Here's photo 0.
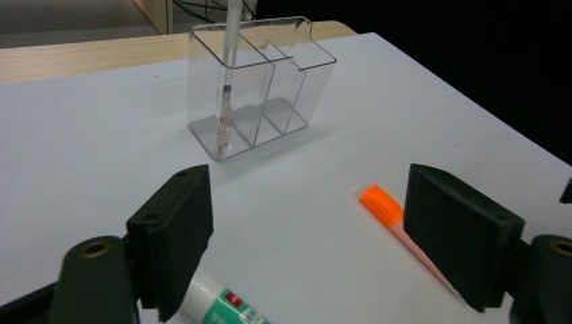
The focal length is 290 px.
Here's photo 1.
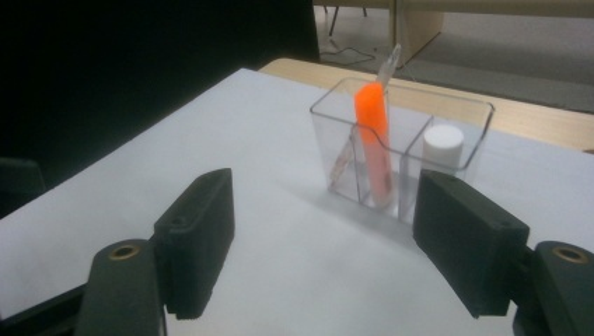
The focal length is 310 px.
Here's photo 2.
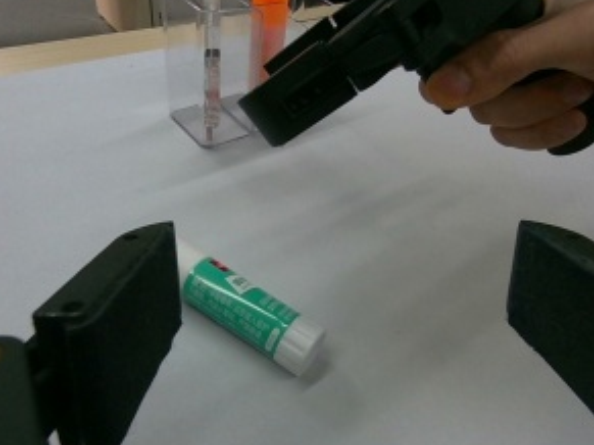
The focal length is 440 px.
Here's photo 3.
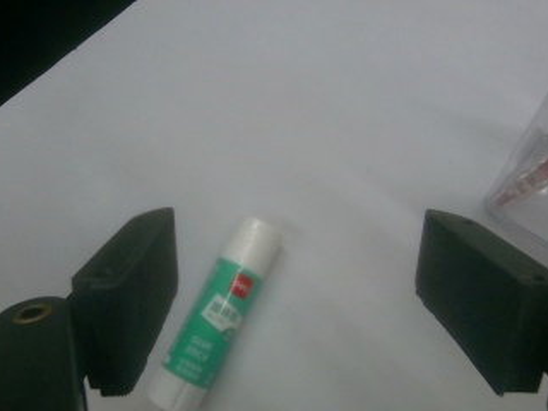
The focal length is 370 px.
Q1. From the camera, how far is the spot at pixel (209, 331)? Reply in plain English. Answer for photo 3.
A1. About 170 millimetres from the camera.

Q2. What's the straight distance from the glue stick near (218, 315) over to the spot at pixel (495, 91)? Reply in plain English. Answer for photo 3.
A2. They're about 204 millimetres apart.

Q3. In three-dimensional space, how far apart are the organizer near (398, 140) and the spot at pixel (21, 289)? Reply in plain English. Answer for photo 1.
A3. Best guess: 409 millimetres.

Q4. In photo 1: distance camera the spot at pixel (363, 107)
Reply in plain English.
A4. Estimated at 223 millimetres.

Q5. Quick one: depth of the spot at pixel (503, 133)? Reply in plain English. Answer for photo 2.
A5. Depth: 195 millimetres.

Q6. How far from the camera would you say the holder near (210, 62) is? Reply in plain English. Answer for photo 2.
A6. It's 285 millimetres away.

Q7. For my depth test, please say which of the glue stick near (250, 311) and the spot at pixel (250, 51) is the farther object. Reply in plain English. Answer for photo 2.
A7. the spot at pixel (250, 51)

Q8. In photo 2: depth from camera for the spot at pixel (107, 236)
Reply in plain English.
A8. Maybe 261 millimetres.

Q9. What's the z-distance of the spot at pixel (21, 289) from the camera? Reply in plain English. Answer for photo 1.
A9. Maybe 313 millimetres.

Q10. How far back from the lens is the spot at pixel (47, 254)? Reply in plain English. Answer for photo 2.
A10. 247 millimetres from the camera.

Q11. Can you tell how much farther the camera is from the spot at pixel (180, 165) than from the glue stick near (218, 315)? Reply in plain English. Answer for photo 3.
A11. by 73 millimetres

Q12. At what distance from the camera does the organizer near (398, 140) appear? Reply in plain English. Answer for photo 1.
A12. Maybe 286 millimetres.

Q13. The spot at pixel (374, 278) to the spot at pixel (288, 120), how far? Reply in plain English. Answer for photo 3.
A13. Estimated: 115 millimetres.

